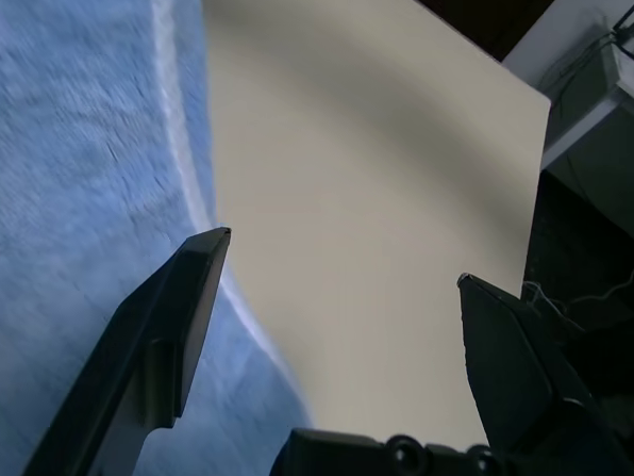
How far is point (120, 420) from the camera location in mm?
66

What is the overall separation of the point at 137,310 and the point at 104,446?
0.03 metres

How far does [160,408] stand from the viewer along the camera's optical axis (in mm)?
82

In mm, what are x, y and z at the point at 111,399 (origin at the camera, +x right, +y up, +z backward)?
(-32, -25, -64)

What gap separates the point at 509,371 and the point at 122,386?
0.08 metres

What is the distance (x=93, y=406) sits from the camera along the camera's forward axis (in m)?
0.06

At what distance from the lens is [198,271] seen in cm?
9.4

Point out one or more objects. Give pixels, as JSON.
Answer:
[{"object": "white edging", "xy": [185, 165]}]

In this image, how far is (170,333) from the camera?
0.253 feet

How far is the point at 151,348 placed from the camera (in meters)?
0.07

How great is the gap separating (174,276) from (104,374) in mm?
27

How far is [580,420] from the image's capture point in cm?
7.6

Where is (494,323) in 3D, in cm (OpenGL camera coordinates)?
(4.3, -2.1, -10.1)

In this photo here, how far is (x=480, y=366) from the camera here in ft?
0.34

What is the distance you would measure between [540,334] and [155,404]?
81mm
